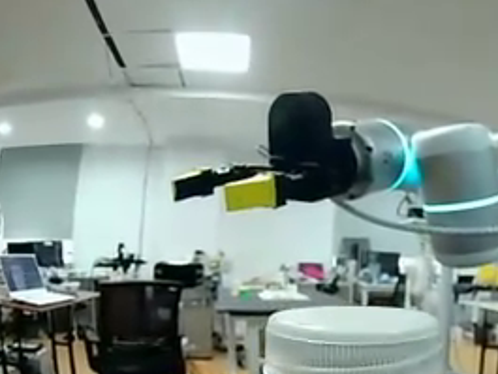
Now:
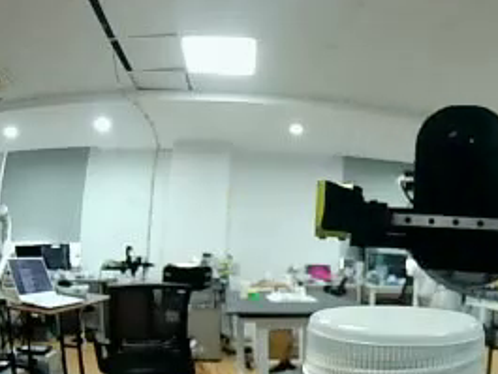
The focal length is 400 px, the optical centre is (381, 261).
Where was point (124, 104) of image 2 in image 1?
[118, 100]
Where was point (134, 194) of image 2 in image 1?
[127, 191]
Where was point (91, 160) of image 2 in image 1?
[84, 157]
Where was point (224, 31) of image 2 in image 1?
[218, 27]
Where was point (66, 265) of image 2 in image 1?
[59, 263]
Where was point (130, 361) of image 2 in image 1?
[120, 359]
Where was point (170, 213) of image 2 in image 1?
[162, 210]
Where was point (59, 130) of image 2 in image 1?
[52, 127]
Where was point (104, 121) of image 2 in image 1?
[97, 117]
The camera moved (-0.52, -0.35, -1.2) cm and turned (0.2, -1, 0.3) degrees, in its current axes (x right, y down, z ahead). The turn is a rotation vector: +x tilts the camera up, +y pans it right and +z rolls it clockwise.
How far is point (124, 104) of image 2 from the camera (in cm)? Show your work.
Same point in image 1: (118, 100)
Lens distortion: too large to triangulate
Depth by eye: about 238.6 cm
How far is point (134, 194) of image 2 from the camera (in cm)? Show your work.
Same point in image 1: (127, 191)
Lens distortion: too large to triangulate
Depth by eye: about 321.8 cm
